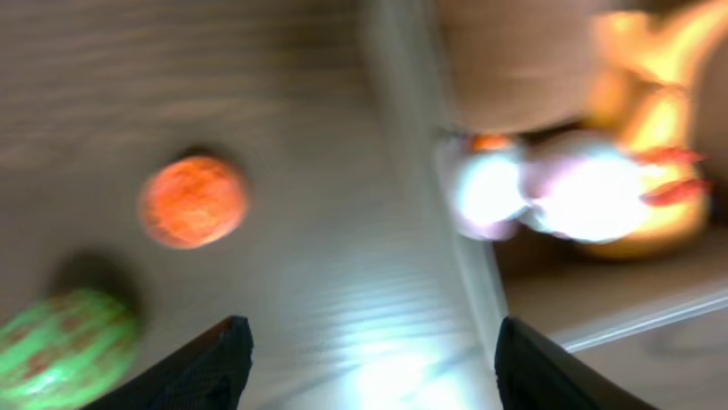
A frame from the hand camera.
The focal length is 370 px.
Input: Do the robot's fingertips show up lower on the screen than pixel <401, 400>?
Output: No.
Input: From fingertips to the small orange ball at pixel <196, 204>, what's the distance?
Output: ~16.1 cm.
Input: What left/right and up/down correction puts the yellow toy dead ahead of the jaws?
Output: Right: 15.1 cm; up: 6.0 cm.
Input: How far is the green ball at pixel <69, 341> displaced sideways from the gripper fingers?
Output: Left: 15.3 cm.
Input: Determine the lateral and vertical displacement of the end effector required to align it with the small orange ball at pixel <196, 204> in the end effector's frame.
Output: Left: 10.0 cm; down: 2.3 cm.
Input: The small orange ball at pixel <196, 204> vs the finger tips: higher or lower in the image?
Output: Higher.
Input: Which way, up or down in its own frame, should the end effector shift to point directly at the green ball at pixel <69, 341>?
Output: Down.
